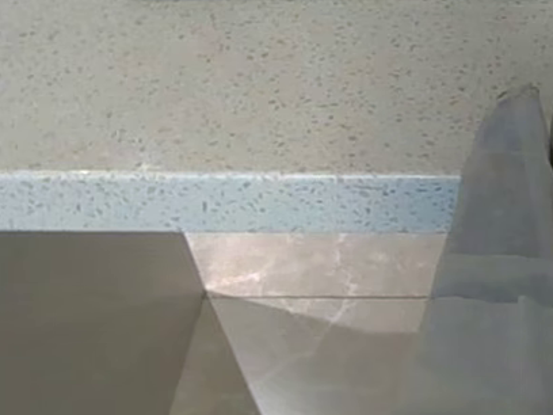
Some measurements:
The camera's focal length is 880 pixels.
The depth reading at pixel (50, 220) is 45.7 centimetres.
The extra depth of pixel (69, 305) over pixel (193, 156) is 64.0 centimetres.
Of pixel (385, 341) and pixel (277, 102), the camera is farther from pixel (385, 341).
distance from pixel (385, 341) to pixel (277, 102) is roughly 95.6 centimetres
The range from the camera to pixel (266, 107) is 44.4 centimetres.
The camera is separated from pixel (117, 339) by 118.1 centimetres.
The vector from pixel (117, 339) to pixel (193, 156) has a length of 79.3 centimetres.
